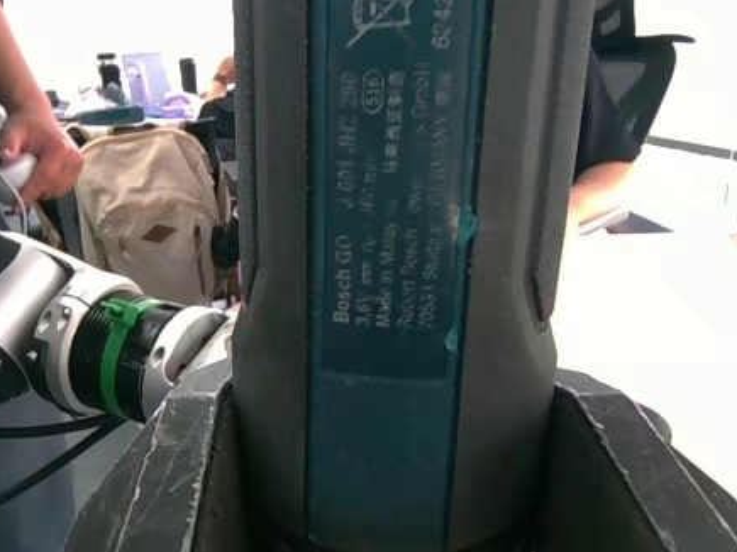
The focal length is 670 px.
Distance of the spot at pixel (376, 351) from the lens, in m?
0.066 m
How far is the spot at pixel (209, 507) from me, looking through this camera, in m?
0.061 m
Find the depth of the spot at pixel (488, 346). Use m.
0.067 m
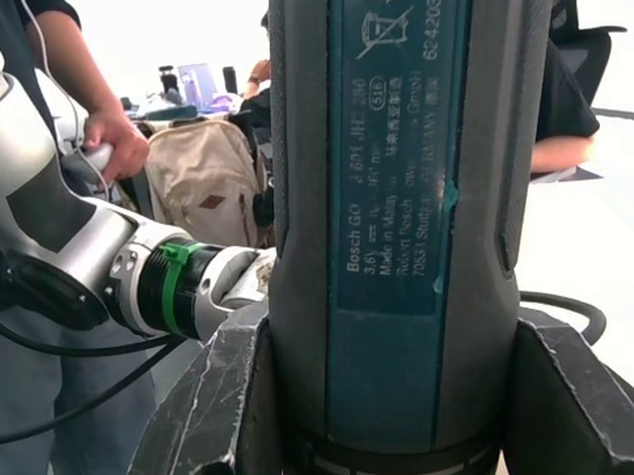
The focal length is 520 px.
Distance of the person at (76, 67) from the lens, in m?
0.762 m
How far is the spot at pixel (474, 228) from me, looking through this camera, in m?
0.063 m
Find the depth of the spot at pixel (309, 281). Use m.
0.068 m
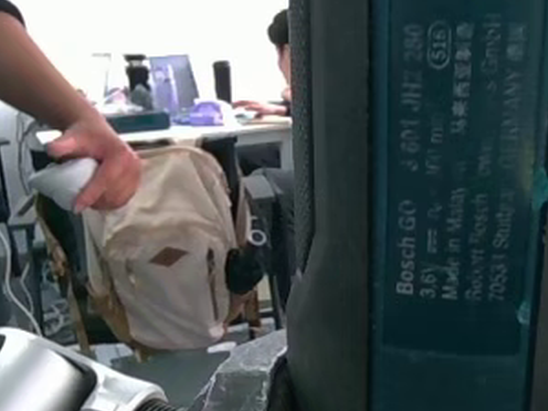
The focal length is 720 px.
Distance of the spot at pixel (338, 300) from the lens, in m?
0.066 m
How far is the spot at pixel (384, 346) from me, looking through this camera, in m?
0.065 m
Find the depth of the spot at pixel (461, 214). Use m.
0.061 m
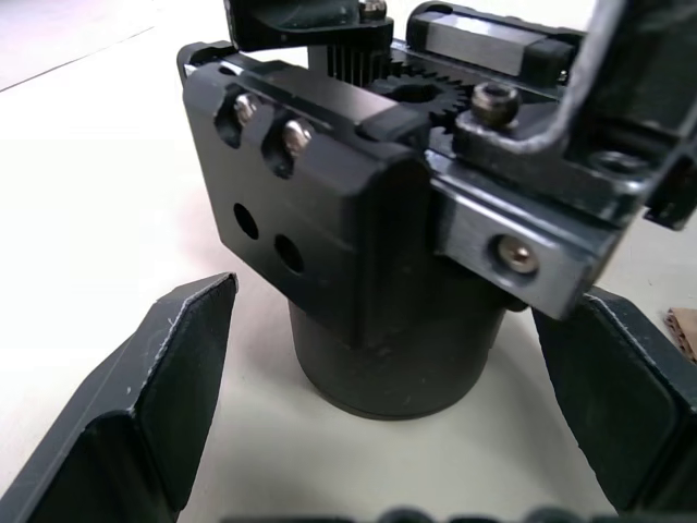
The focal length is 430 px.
Distance of the gear at (418, 92) from the lens, in m?
0.070 m
How far is the spot at pixel (365, 25) from me, looking through this camera, in m?
0.076 m
Find the depth of the spot at pixel (430, 279). Use m.
0.062 m
